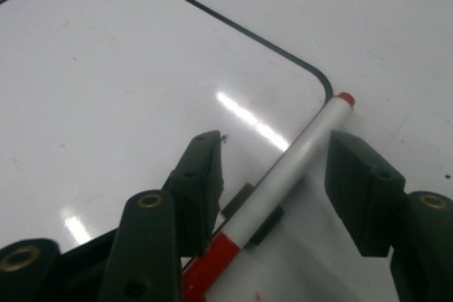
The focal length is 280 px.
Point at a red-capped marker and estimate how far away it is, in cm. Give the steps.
Position in the image: (289, 172)
Opposite edges: (256, 188), (277, 205)
Apparent span = √((277 − 256)² + (205 − 188)²) = 27 px
Actual span ≈ 1.1 cm
Distance = focal length × actual span ÷ apparent span = 280 × 1.1 ÷ 27 = 11.4 cm
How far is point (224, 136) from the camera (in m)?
0.13
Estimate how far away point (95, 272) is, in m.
0.06
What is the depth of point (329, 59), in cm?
14.8
